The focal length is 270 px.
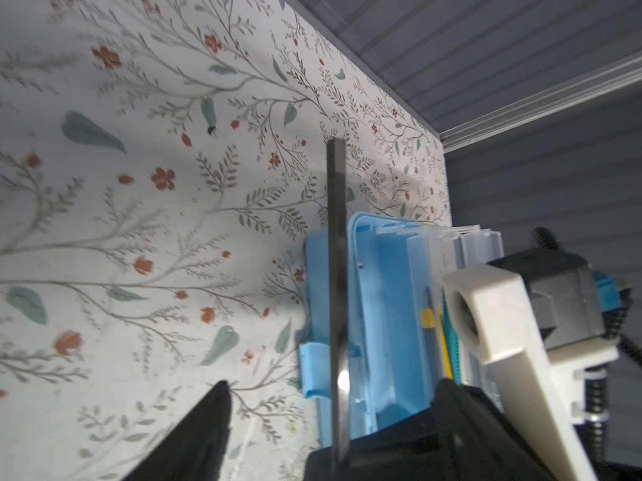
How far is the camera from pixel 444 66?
0.49m

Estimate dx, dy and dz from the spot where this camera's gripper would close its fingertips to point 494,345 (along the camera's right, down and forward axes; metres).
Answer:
(0.060, -0.015, 0.002)

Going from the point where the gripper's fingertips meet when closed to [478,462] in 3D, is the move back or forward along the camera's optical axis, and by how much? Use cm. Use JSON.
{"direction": "back", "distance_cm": 2.6}

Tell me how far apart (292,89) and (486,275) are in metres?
0.29

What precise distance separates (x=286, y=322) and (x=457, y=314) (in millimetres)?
181

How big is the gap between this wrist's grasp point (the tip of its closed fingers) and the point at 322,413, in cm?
21.1

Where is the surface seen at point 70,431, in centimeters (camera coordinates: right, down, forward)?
(-13.7, 9.8, 15.5)

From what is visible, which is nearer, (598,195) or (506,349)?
(506,349)

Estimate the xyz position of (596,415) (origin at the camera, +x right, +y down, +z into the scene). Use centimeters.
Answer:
(12.0, 7.1, 11.1)

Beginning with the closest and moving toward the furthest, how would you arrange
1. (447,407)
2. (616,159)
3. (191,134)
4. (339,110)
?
(447,407)
(191,134)
(339,110)
(616,159)

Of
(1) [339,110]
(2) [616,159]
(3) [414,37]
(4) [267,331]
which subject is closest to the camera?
(4) [267,331]

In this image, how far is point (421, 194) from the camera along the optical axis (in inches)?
20.80

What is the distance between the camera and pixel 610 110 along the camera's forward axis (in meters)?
0.50

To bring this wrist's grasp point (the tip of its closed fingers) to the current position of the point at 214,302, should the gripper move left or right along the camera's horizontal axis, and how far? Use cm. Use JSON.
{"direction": "left", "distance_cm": 8.8}

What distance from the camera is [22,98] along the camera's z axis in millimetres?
161

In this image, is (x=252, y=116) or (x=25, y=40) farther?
(x=252, y=116)

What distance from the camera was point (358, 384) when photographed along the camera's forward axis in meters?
0.23

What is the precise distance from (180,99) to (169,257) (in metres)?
0.12

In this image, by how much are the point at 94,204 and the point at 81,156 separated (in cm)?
2.8

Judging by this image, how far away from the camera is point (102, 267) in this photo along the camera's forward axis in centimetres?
17.4

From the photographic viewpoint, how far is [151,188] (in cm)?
20.0

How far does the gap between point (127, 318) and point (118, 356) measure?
0.85 inches

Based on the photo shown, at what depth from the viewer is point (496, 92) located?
55.7 centimetres

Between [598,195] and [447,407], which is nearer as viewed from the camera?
[447,407]

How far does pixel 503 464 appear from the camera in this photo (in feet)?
0.19

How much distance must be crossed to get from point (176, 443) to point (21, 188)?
17.1cm

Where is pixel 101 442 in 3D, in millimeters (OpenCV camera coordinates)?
(-127, 110, 163)
